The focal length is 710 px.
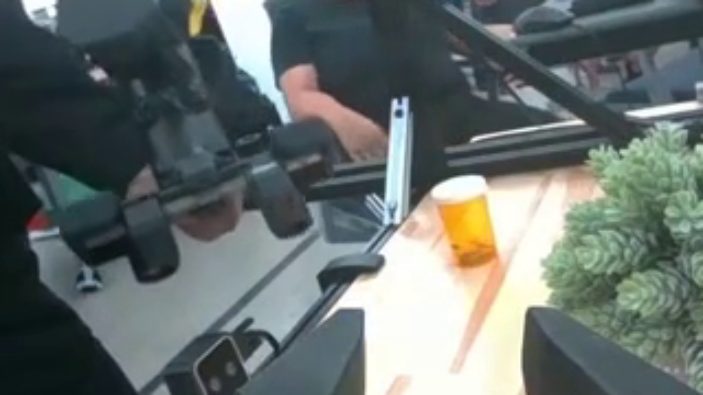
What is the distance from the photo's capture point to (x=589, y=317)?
0.309 m

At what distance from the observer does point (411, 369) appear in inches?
18.58

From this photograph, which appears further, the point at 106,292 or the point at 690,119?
the point at 106,292

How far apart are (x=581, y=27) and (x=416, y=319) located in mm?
850

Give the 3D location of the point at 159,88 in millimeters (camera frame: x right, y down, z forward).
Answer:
(-122, -69, 459)

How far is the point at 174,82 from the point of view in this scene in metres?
0.457

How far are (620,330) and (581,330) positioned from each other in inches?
8.74

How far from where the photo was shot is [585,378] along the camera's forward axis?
0.259 ft

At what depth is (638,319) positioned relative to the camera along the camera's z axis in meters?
0.284

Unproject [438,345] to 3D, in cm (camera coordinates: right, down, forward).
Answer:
(6.0, 10.3, 49.2)

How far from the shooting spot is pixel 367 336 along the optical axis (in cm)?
53.3

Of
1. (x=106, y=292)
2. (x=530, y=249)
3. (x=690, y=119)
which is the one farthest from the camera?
(x=106, y=292)

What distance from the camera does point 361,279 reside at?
0.639m

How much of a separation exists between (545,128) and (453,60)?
137 mm

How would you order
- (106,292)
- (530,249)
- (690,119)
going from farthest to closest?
(106,292) > (690,119) > (530,249)

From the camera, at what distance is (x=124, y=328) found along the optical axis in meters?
2.974

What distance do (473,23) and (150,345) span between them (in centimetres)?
229.9

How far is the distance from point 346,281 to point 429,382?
8.19 inches

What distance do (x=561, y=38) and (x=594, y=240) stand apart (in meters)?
0.985

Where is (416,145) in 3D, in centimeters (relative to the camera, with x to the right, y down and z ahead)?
(7.3, -5.8, 80.5)

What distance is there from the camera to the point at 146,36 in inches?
17.02
